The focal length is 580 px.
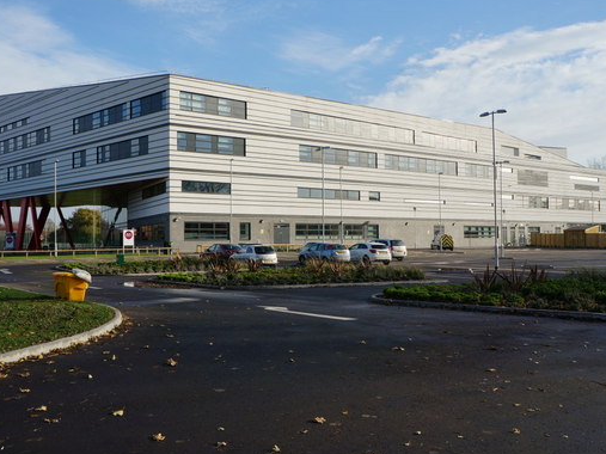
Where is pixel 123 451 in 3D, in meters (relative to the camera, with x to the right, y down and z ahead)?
(-1.52, 1.89, 4.91)

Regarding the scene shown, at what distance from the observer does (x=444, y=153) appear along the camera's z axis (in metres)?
76.1

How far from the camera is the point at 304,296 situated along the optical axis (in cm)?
1826

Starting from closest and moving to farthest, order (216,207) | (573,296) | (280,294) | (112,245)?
(573,296), (280,294), (216,207), (112,245)

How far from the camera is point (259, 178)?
194ft

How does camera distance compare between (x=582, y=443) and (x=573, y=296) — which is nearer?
(x=582, y=443)

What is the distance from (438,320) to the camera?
12.8 metres

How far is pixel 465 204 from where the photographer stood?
77.7 meters

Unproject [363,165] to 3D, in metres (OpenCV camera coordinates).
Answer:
(7.11, -7.21, 67.92)

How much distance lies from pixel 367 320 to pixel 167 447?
8.25m

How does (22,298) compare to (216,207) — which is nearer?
(22,298)

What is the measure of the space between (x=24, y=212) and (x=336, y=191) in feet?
121

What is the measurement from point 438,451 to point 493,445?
53 cm

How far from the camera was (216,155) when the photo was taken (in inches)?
2218

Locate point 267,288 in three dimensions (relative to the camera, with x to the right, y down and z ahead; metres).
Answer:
(-1.31, 2.24, 21.14)

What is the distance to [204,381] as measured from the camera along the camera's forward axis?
7323mm

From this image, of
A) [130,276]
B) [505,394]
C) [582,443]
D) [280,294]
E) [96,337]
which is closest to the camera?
[582,443]

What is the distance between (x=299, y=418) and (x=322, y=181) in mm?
58548

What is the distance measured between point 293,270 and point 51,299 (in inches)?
443

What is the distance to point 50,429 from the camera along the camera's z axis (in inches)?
214

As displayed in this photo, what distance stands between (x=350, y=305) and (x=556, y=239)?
72205mm

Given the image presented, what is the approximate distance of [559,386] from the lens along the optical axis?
7.11 meters

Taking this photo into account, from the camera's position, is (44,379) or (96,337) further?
(96,337)
